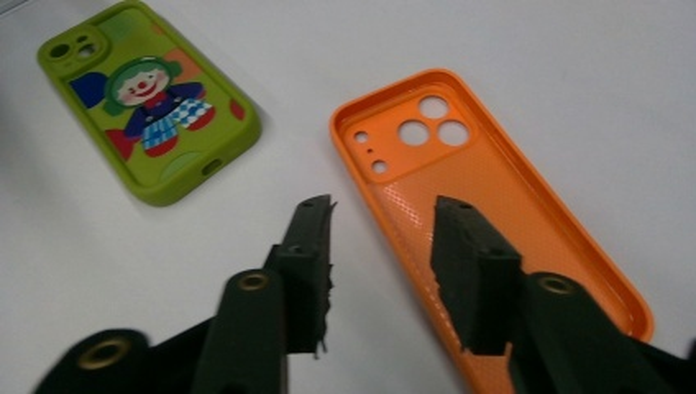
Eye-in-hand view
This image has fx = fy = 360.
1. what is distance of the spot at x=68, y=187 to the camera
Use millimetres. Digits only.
192
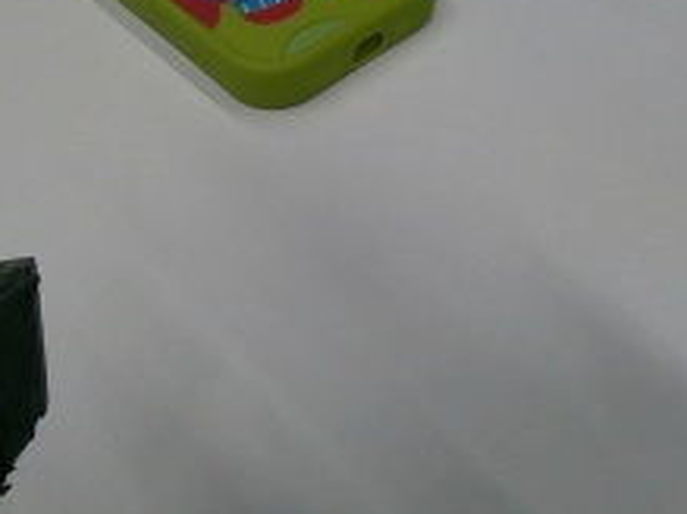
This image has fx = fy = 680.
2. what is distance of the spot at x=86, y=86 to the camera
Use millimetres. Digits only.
190
